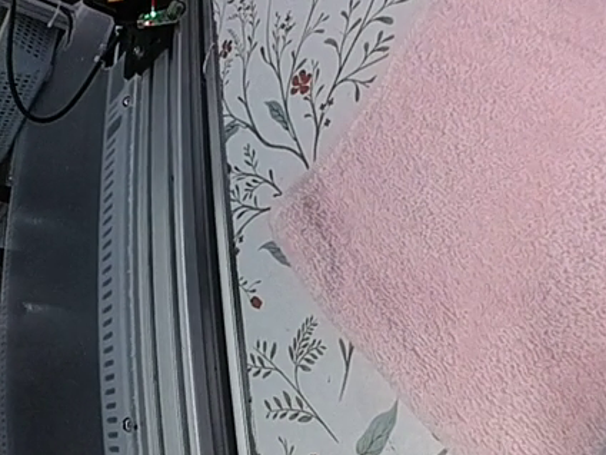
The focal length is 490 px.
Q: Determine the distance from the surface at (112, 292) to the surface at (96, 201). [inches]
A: 4.1 in
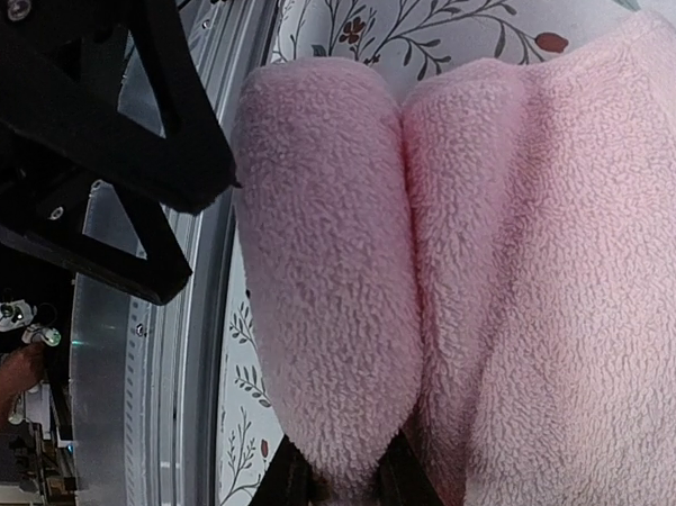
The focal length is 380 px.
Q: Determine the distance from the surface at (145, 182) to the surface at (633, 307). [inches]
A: 4.2 in
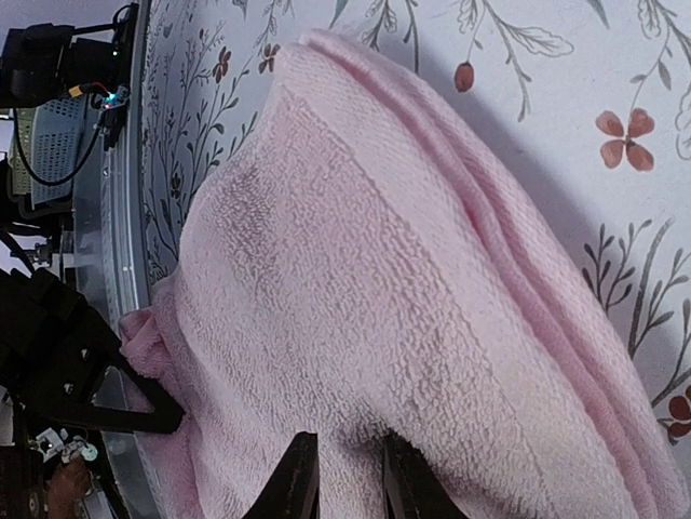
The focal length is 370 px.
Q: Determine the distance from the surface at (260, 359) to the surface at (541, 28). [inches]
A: 5.1 in
